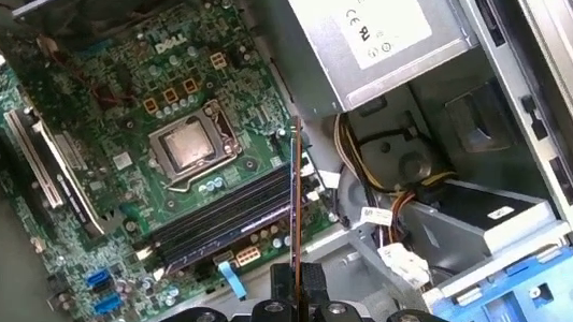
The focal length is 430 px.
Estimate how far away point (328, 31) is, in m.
0.221
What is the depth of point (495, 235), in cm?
22.8
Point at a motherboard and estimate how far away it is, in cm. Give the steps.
Location: (135, 149)
Endpoints: (11, 201), (287, 110)
Span in pixels = sqrt((287 - 11)**2 + (201 - 110)**2) = 291 px
Physical span ~ 24.6 cm
Distance = focal length * physical span / span in pixels = 430 * 24.6 / 291 = 36.4 cm
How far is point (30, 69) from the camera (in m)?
0.309
